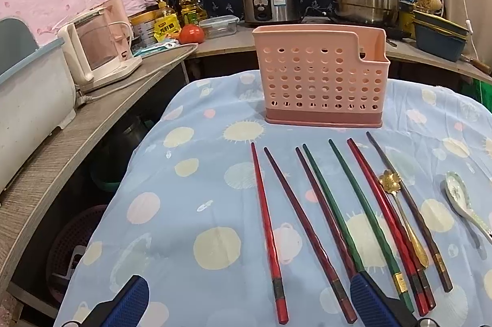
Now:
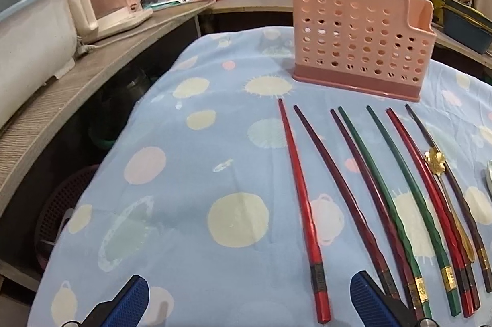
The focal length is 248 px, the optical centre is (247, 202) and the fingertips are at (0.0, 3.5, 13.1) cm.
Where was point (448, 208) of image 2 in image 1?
[400, 222]
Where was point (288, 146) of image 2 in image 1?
[258, 185]
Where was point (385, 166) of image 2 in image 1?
[342, 193]
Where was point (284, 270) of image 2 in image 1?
[251, 285]
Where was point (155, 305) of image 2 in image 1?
[153, 316]
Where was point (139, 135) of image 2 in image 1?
[137, 182]
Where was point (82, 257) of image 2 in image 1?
[96, 283]
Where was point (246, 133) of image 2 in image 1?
[223, 177]
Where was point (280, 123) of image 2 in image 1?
[252, 165]
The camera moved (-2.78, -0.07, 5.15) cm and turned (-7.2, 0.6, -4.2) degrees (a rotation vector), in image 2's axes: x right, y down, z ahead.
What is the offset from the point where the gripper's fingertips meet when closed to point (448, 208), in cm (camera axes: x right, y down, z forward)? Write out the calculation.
Match in image 1: (400, 222)
Lens distortion: too large to triangulate
Depth by eye ≈ 16.8 cm
Right of the camera ≈ 18.0 cm
Down from the camera ≈ 0.6 cm
Offset = (right, down, depth) − fingertips = (18.0, 0.6, 16.8) − (0.0, 3.5, 13.1) = (18.0, -2.9, 3.7) cm
Between the fingers? no
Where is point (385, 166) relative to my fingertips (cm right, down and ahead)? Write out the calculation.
Match in image 1: (342, 193)
Lens distortion: too large to triangulate
Depth by eye ≈ 20.5 cm
Right of the camera ≈ 13.0 cm
Down from the camera ≈ -3.4 cm
Offset = (right, down, depth) − fingertips = (13.0, -3.4, 20.5) − (0.0, 3.5, 13.1) = (13.0, -6.9, 7.4) cm
Between the fingers? no
